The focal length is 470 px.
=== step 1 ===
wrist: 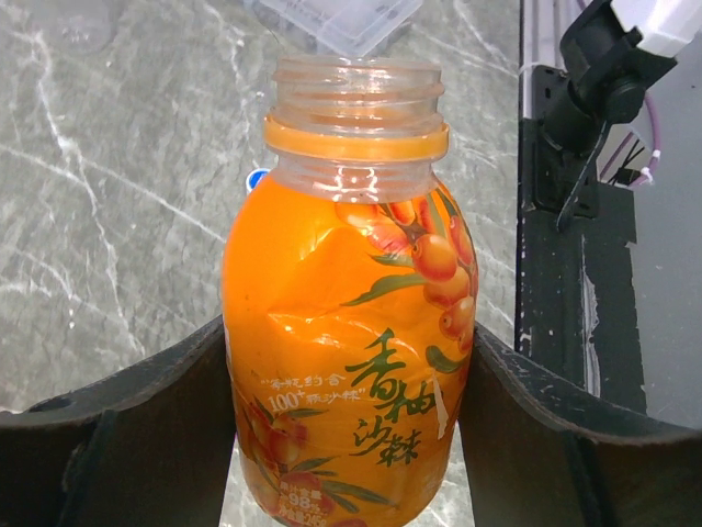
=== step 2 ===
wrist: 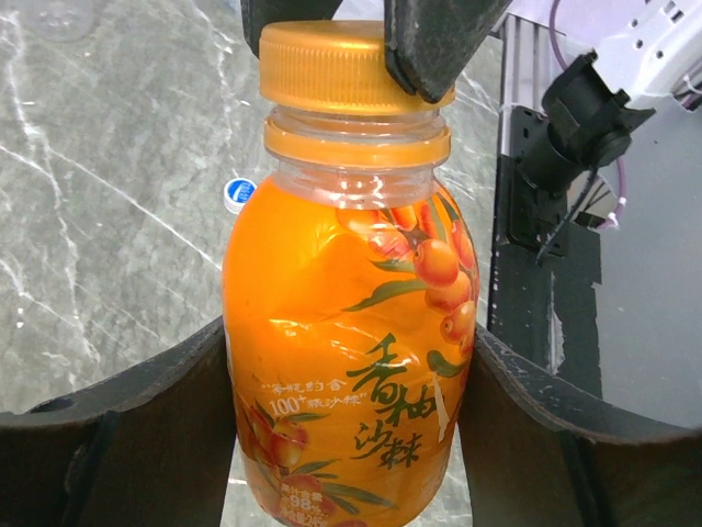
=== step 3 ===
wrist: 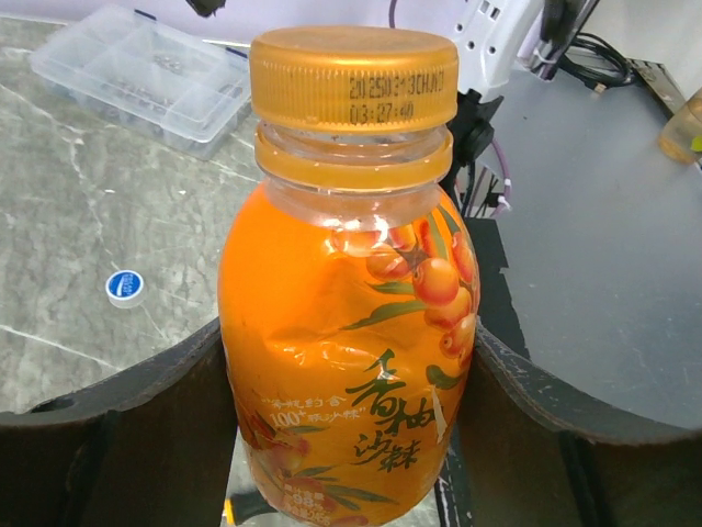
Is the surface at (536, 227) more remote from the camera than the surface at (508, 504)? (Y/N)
Y
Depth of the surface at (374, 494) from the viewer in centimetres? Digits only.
11.9
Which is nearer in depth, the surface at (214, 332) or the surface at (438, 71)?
surface at (438, 71)
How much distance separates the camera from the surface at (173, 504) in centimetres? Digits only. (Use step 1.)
9.3
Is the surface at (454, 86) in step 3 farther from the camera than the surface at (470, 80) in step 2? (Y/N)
N
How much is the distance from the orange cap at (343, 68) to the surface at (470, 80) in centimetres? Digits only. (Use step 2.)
56.5
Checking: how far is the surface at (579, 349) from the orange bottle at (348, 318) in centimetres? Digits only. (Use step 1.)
38.6
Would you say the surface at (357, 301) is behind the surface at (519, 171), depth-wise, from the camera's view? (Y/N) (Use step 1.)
N
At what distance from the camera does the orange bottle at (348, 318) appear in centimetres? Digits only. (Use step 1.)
9.4
